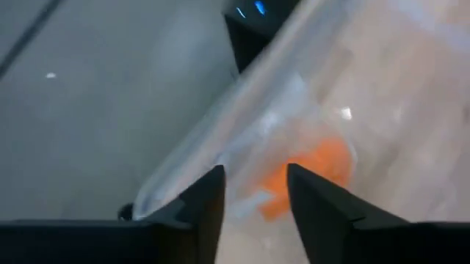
the orange fabric at 327,160 depth value ... 293 mm
the orange fabric at 327,160 side relative to gripper (left/right) ... Right
